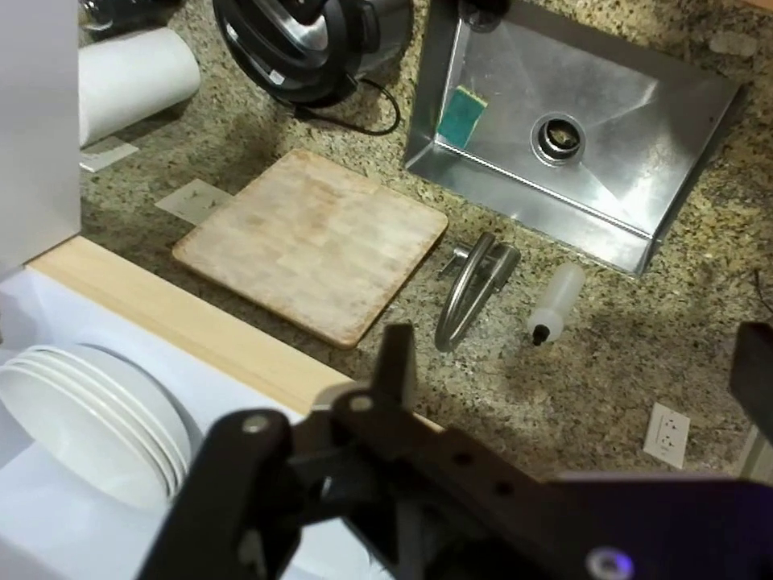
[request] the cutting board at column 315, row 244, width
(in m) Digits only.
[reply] 0.372
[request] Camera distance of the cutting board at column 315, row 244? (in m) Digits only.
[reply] 1.098
